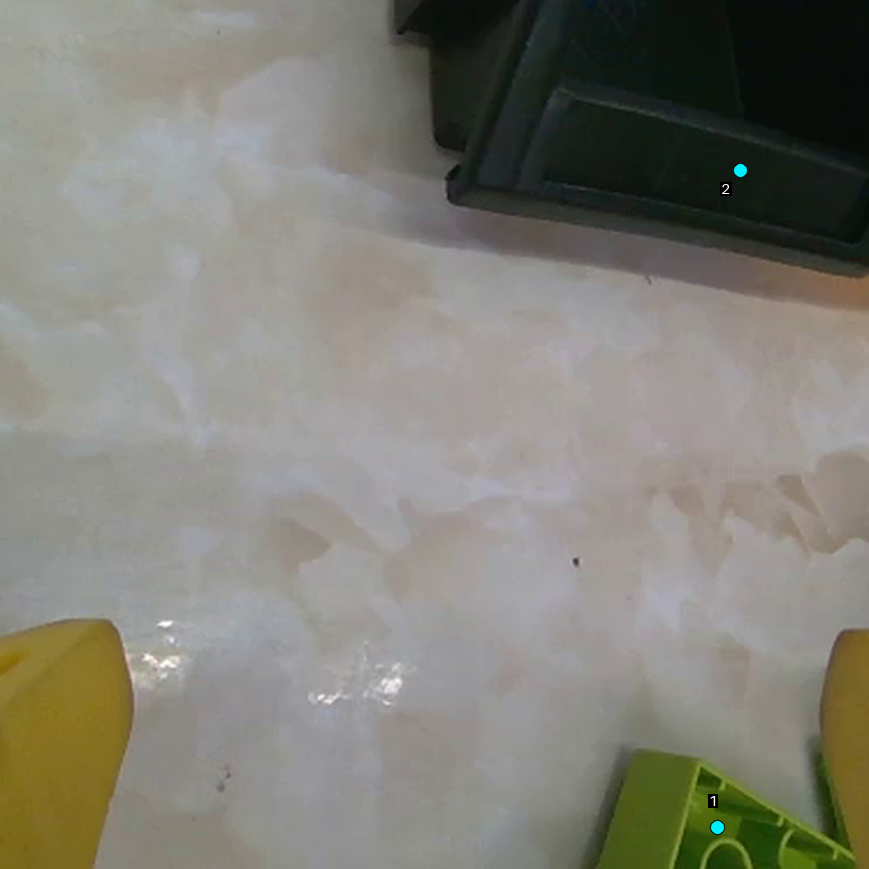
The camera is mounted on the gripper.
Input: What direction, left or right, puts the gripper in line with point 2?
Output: Pretty sure it's right.
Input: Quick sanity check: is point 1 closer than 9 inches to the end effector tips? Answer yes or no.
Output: yes
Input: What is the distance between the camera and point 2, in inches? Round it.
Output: It's 8 inches away.
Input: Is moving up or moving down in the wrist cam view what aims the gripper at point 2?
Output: Direction: up.
